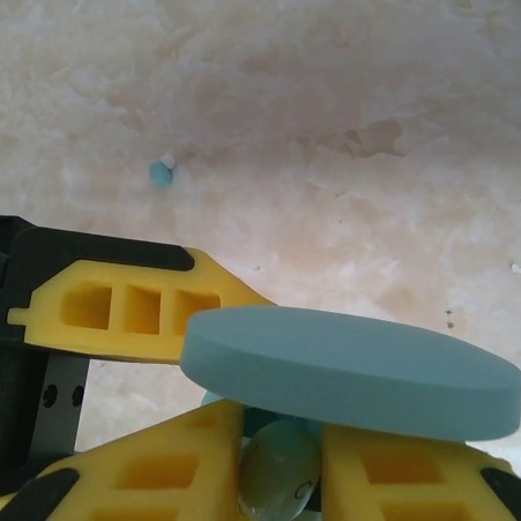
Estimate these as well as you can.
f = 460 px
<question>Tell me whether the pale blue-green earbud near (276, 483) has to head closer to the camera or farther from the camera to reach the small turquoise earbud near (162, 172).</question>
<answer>farther</answer>
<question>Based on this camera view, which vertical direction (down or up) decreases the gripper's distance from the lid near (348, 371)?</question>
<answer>up</answer>
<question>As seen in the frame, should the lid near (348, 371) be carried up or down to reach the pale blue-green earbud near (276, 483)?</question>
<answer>down</answer>
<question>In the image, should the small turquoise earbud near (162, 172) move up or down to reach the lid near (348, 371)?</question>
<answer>down</answer>
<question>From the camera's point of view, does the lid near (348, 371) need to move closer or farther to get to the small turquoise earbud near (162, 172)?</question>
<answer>farther</answer>
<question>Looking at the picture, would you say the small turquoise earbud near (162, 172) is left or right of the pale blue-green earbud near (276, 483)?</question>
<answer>left</answer>
